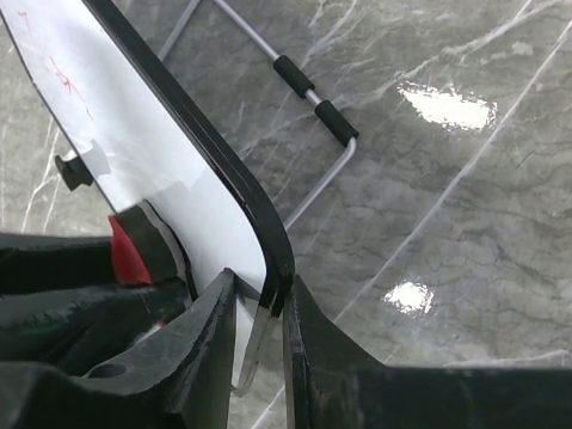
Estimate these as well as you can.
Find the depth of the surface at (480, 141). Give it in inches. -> ~8.6 inches
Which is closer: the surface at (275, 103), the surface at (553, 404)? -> the surface at (553, 404)
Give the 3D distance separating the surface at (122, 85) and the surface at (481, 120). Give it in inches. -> ~6.3 inches
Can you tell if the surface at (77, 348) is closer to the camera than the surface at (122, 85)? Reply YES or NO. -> NO
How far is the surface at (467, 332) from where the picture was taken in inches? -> ~8.9 inches
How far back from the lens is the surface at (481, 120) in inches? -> ~8.6 inches
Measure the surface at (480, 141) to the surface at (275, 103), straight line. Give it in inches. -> ~4.6 inches
